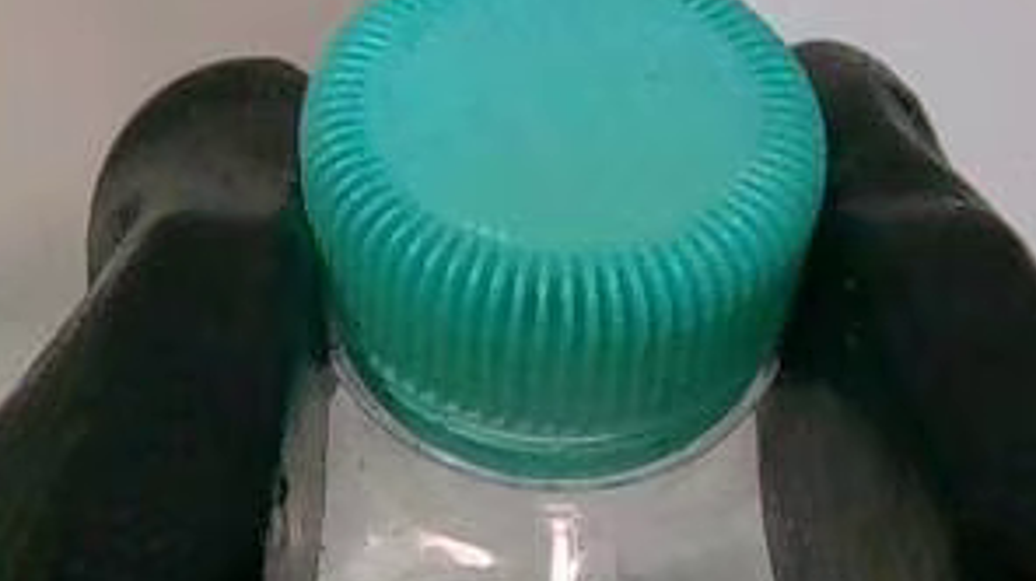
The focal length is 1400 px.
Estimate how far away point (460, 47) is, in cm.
8.3
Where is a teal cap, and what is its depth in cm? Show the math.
Position in the image: (568, 194)
Opposite edges: (309, 217), (813, 217)
Span in pixels = 813 - 309 = 504 px
Actual span ≈ 2.7 cm
Depth = focal length · actual span / span in pixels = 1400 · 2.7 / 504 = 7.5 cm
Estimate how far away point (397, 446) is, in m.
0.084
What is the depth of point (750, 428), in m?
0.084
